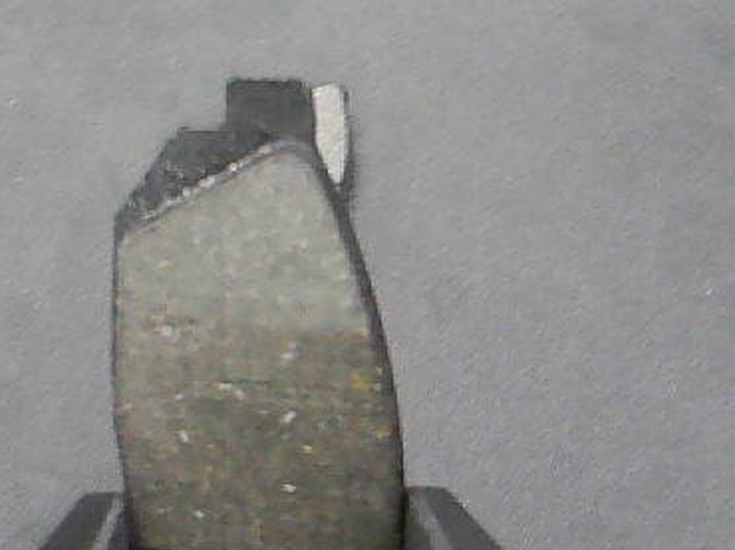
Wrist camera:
Question: I'd like to know the distance between the surface at (x=344, y=477) and the surface at (x=40, y=173). Measure in inches.
Answer: 12.7

Question: I'd like to know the distance between the surface at (x=340, y=183) and the surface at (x=543, y=80). Measure in inches.
Answer: 3.9

Question: I'd like to know the distance between the surface at (x=507, y=179) and the surface at (x=80, y=179). Measure in inches.
Answer: 6.8

Question: When you look at this photo, can you tell me which of the two, the surface at (x=344, y=477) or the surface at (x=543, y=80), is positioned farther away from the camera that took it?
Answer: surface at (x=543, y=80)

Question: quick check: the surface at (x=706, y=457) or the surface at (x=80, y=179) closer to cam?
Answer: surface at (x=706, y=457)

